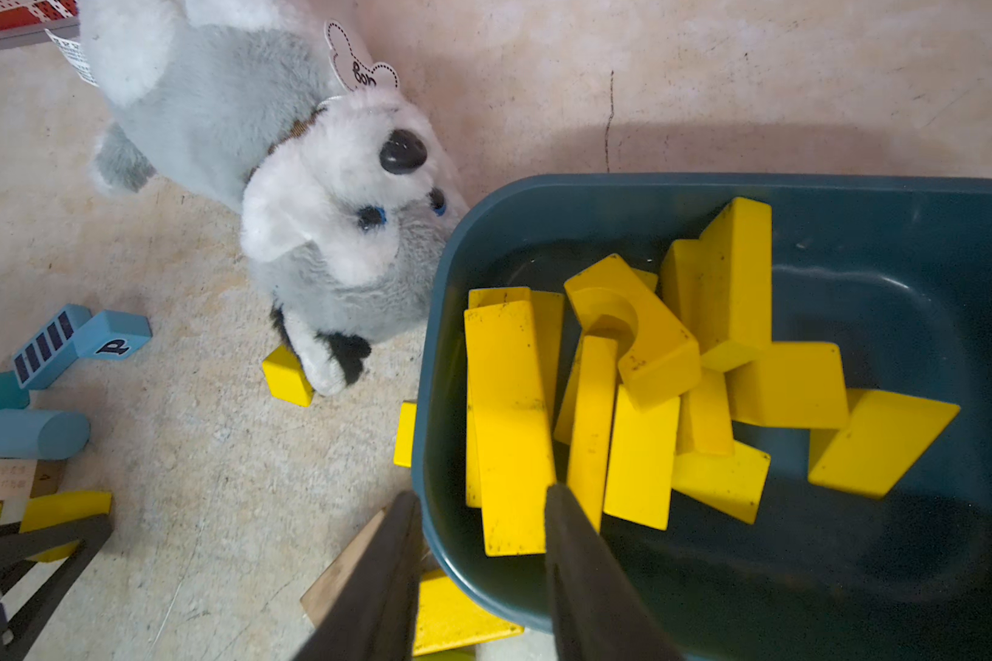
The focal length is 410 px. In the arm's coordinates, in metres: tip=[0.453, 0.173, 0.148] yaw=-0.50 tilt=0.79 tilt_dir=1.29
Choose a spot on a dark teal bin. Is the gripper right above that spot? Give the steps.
Dark teal bin: pixel (918, 264)
Going straight down, the gripper lands at: (519, 485)
Offset right in the picture ≈ 0.179 m
Offset up in the picture ≈ 0.088 m
Picture right, in the arm's axes = (cos(yaw), sin(yaw)) = (cos(-0.50), sin(-0.50)) = (0.878, -0.479)
Picture up, in the arm's axes = (-sin(yaw), cos(yaw)) = (0.479, 0.878)
Move = offset right × picture right + offset up × picture up = 0.179 × (0.878, -0.479) + 0.088 × (0.479, 0.878) = (0.199, -0.008) m
Goal = tip + move = (0.453, 0.173) + (0.199, -0.008) = (0.652, 0.165) m
Distance to move = √(0.199² + (-0.008)²) = 0.199 m
Lined up (within 0.02 m)? 0.199 ≥ 0.02, so no
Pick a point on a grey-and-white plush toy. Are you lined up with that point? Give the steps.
Grey-and-white plush toy: pixel (204, 44)
Going straight down, the gripper lands at: (519, 485)
Offset right in the picture ≈ -0.135 m
Offset up in the picture ≈ 0.177 m
Picture right, in the arm's axes = (cos(yaw), sin(yaw)) = (cos(-0.50), sin(-0.50)) = (0.878, -0.479)
Picture up, in the arm's axes = (-sin(yaw), cos(yaw)) = (0.479, 0.878)
Move = offset right × picture right + offset up × picture up = -0.135 × (0.878, -0.479) + 0.177 × (0.479, 0.878) = (-0.034, 0.220) m
Goal = tip + move = (0.453, 0.173) + (-0.034, 0.220) = (0.419, 0.393) m
Distance to move = √((-0.034)² + 0.220²) = 0.223 m
Lined up (within 0.02 m)? 0.223 ≥ 0.02, so no
